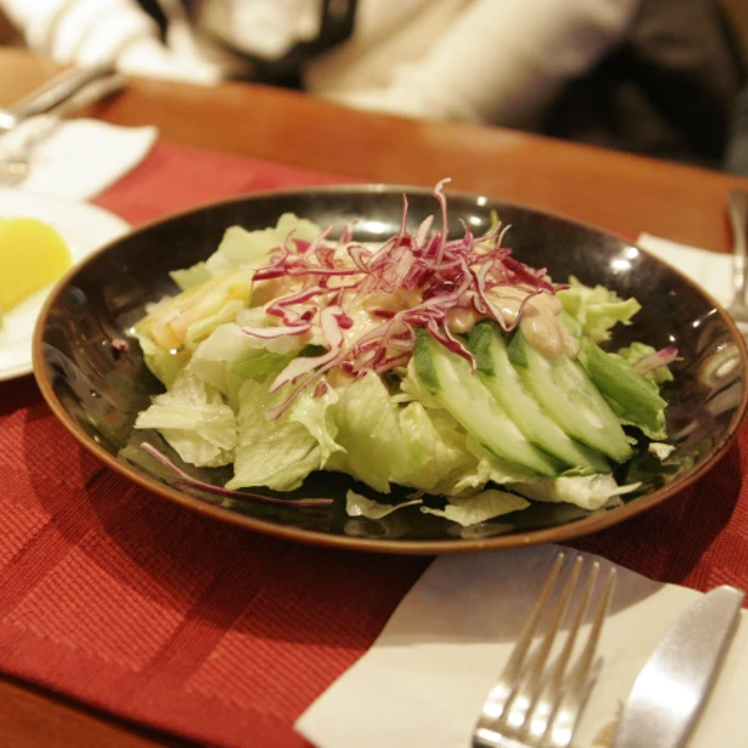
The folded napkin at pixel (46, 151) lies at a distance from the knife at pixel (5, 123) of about 2.6 cm.
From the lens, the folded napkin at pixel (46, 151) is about 67.2 cm away.
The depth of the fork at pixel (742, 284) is 53.4 cm.
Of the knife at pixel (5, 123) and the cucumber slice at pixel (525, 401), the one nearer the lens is the cucumber slice.
